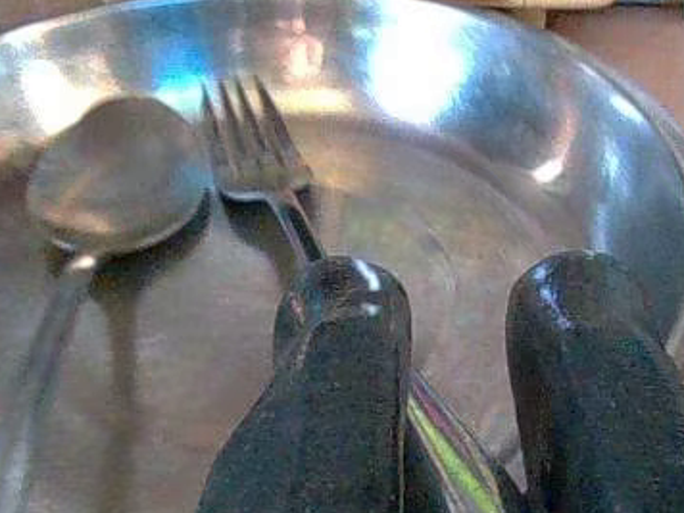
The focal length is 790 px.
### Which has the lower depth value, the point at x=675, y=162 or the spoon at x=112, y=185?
the point at x=675, y=162

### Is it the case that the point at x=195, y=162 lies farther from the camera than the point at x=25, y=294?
yes

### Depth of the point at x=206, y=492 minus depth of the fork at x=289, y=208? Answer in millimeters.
-131 mm

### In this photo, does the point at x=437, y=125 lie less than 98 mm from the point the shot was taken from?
no

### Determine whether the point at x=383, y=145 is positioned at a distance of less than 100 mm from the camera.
no

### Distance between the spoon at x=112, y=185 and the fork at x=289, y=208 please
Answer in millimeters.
46 mm

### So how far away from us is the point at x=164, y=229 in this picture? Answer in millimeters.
194 mm

